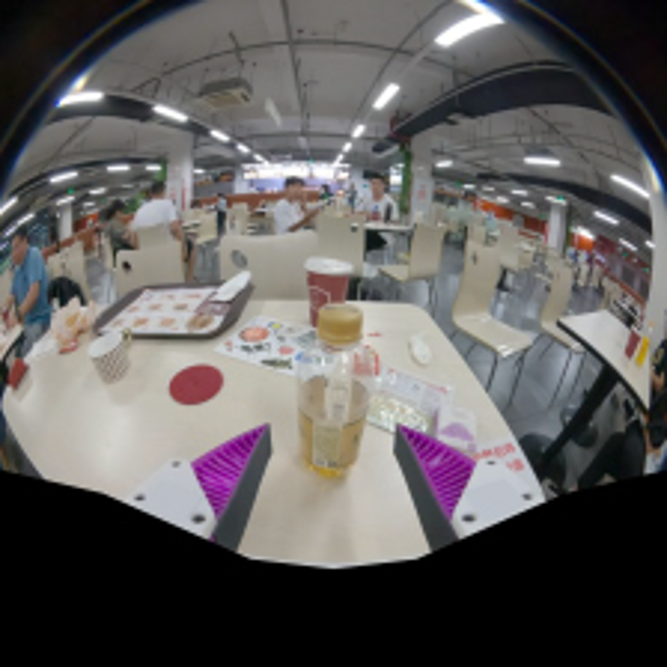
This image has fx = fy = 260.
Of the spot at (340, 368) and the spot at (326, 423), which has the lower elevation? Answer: the spot at (326, 423)
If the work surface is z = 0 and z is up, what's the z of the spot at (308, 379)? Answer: ~13.9 centimeters
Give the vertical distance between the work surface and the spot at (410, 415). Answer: ~0.0 centimeters
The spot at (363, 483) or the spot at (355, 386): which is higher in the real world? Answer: the spot at (355, 386)
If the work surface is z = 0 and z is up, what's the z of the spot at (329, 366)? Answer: ~15.0 centimeters
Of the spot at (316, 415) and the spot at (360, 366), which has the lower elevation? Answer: the spot at (316, 415)
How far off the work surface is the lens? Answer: ~25.5 centimeters
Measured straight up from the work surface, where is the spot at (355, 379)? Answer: ~14.3 centimeters
